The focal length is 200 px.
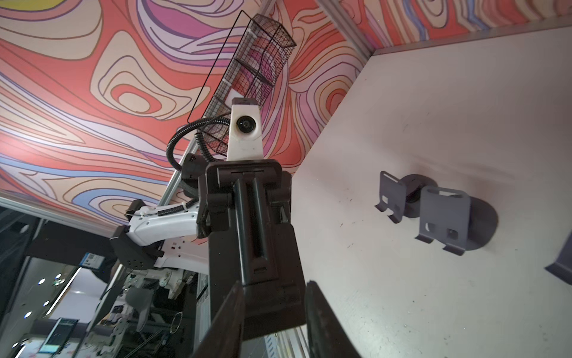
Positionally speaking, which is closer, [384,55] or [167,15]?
[167,15]

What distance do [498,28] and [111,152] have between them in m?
1.052

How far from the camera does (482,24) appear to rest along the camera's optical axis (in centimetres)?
43.6

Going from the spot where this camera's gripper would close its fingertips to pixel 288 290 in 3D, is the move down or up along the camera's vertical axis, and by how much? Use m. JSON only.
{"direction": "down", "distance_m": 0.020}

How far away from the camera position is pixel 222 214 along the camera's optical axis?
0.584 feet

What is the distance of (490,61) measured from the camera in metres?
0.389

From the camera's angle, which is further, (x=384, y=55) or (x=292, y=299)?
(x=384, y=55)

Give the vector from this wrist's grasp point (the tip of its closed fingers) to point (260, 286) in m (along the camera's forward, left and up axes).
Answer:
(0.036, 0.011, -0.015)

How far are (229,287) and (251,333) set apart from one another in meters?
0.030

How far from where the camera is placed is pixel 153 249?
16.81 inches

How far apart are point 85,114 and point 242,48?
0.507 metres

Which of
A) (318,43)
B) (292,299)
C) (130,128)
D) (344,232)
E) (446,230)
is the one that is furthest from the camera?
(318,43)

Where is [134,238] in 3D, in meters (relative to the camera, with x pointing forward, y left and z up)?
(0.384, 0.272, -0.106)

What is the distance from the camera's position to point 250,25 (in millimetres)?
603

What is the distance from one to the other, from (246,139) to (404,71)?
56.5 cm

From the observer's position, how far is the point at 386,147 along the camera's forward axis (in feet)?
1.643

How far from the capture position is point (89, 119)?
609 mm

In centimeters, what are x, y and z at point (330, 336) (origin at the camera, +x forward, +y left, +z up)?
(6.3, -1.7, -4.6)

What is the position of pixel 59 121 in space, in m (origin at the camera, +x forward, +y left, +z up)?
(0.591, 0.643, 0.157)

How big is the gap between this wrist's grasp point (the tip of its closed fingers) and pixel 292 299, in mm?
48

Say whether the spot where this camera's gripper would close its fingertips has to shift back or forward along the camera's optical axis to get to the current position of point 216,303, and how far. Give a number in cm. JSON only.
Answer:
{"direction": "forward", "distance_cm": 3.8}

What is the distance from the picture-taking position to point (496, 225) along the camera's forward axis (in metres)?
0.290

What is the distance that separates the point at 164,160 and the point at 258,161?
648 mm

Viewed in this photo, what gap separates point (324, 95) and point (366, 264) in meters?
0.595

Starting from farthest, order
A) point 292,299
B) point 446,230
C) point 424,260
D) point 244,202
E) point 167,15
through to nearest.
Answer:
point 167,15 > point 424,260 > point 446,230 > point 244,202 > point 292,299

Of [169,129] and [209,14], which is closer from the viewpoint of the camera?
[209,14]

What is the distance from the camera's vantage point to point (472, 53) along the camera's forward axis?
42.5 cm
